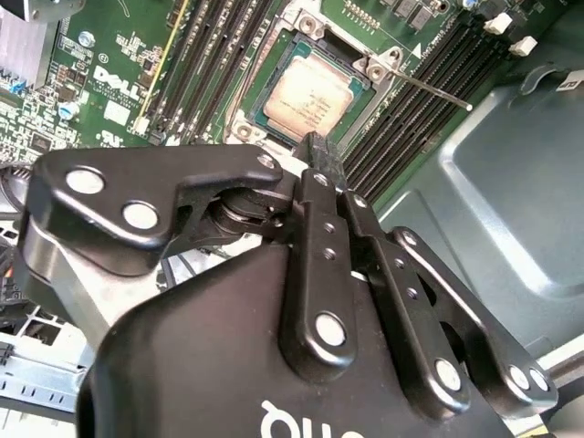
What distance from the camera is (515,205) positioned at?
0.584 ft

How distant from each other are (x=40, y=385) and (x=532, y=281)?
31.3 cm

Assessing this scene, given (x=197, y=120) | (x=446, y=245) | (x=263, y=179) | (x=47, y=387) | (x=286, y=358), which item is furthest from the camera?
(x=47, y=387)

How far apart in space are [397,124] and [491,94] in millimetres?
59

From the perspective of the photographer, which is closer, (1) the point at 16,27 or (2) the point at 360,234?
(2) the point at 360,234

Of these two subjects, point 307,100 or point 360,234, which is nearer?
point 360,234

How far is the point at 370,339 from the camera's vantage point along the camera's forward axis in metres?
0.080

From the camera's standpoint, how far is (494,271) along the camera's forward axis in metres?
0.168

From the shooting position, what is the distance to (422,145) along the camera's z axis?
23.6cm

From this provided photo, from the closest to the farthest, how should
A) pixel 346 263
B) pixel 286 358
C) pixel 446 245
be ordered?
pixel 286 358, pixel 346 263, pixel 446 245

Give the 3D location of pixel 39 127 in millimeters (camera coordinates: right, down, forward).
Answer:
(-159, -57, 227)

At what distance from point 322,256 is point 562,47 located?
0.200m

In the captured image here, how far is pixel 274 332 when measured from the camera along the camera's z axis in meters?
0.069

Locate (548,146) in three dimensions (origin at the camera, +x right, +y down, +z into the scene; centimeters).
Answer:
(12.7, -3.5, 17.5)

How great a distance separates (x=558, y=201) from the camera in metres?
0.159

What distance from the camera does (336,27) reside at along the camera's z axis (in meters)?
0.191

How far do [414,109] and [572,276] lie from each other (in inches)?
5.03

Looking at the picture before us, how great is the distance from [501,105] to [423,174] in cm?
6.0

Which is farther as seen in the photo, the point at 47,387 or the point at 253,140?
the point at 47,387

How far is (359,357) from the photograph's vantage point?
0.074 metres

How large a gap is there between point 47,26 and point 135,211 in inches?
7.00

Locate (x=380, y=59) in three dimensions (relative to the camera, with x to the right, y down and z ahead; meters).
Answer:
(0.051, -0.089, 0.203)

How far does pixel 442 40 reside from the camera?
0.201 meters
